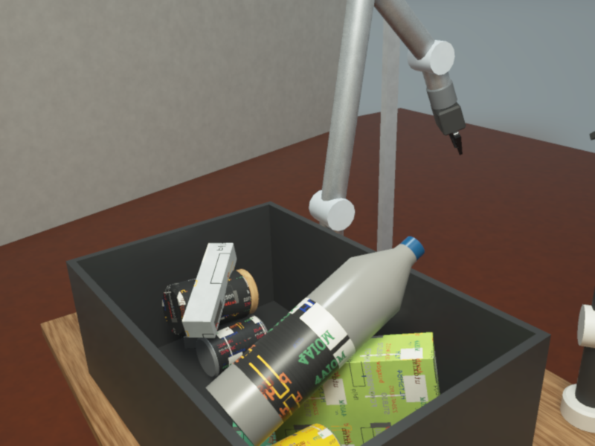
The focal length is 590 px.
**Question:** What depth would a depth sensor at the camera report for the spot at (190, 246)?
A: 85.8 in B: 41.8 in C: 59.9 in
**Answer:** B

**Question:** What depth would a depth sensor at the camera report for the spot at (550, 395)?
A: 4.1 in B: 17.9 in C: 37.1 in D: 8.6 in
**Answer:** C

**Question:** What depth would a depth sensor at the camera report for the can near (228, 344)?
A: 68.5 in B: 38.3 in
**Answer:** B

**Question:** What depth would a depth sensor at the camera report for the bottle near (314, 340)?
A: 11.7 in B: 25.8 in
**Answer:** B

